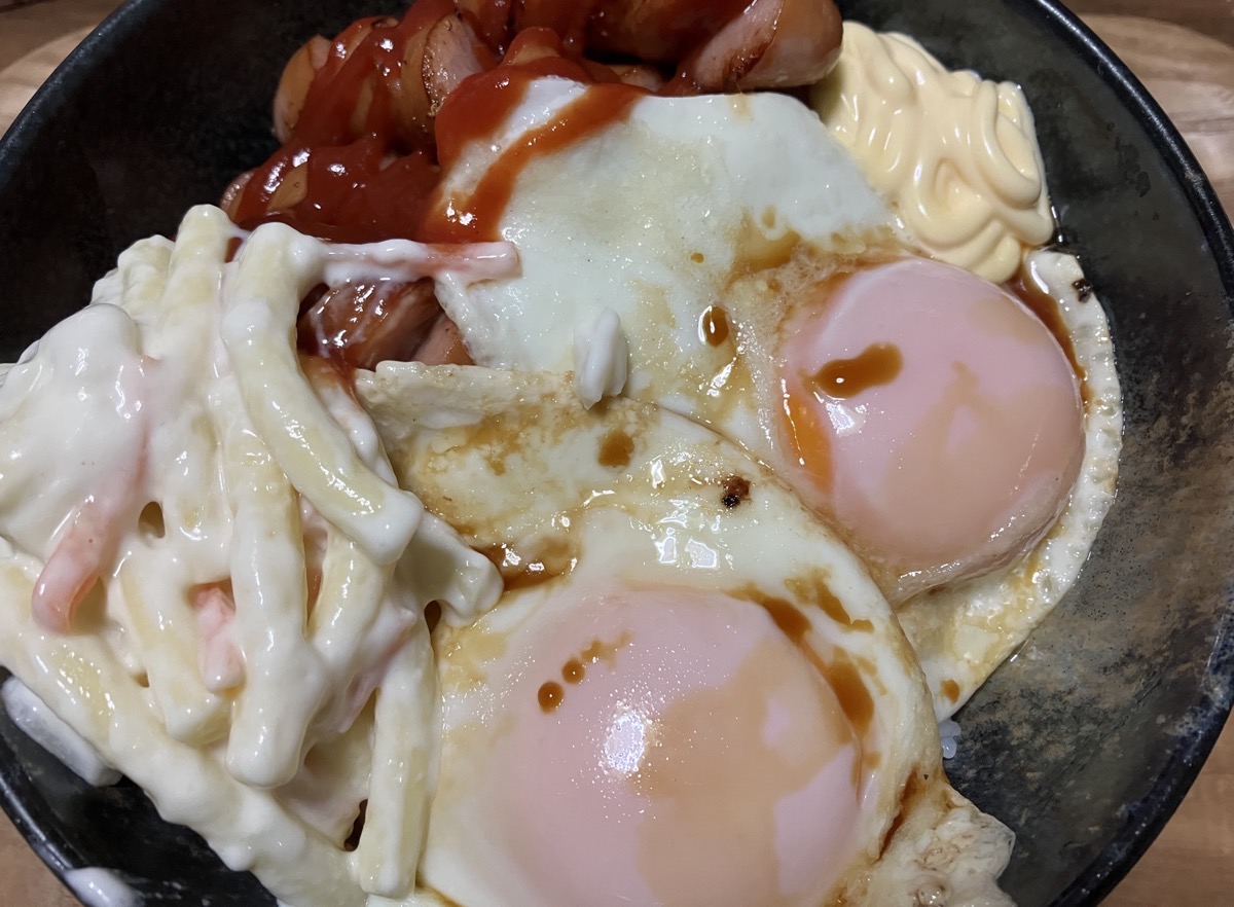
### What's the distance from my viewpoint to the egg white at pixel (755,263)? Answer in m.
Around 0.160 meters.

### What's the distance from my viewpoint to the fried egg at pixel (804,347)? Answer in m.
Around 0.157 meters.

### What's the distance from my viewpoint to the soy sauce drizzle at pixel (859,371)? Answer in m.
Around 0.155 meters.

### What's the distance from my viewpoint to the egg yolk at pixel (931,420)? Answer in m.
Around 0.154 meters.

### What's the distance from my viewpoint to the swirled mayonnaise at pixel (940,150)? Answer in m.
Around 0.171 meters.

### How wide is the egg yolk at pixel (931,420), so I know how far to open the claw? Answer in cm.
Around 4.2 centimeters.

